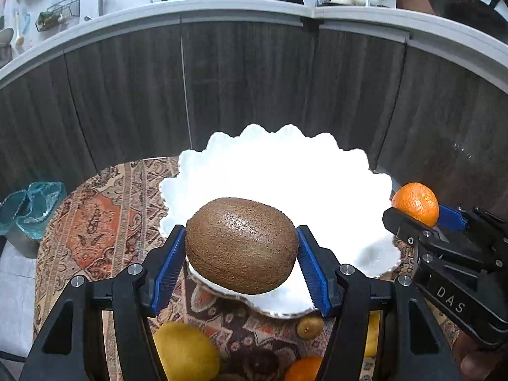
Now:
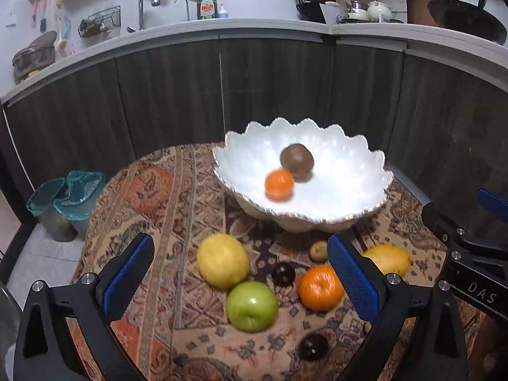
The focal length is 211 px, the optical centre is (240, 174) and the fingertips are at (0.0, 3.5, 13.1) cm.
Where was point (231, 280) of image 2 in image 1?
out of view
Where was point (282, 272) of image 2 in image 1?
[262, 365]
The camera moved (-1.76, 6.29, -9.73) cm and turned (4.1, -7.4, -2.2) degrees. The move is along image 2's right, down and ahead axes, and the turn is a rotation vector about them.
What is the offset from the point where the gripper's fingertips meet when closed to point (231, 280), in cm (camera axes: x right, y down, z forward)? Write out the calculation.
Match in image 1: out of view, so can't triangulate
Estimated depth ≈ 18.5 cm
Right of the camera ≈ -0.8 cm
Down from the camera ≈ 10.3 cm
Offset = (right, down, depth) - fingertips = (-0.8, 10.3, 18.5) - (0.0, 3.5, 13.1) = (-0.8, 6.8, 5.4) cm
If I closed now, would that point be between the fingertips? no
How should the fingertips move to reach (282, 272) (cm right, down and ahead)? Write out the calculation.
Match in image 1: (262, 365)
Lens distortion: too large to triangulate
Estimated depth ≈ 20.0 cm
Right of the camera ≈ 4.4 cm
Down from the camera ≈ 10.3 cm
Offset = (right, down, depth) - fingertips = (4.4, 10.3, 20.0) - (0.0, 3.5, 13.1) = (4.4, 6.8, 6.9) cm
If I closed now, would that point be between the fingertips? no
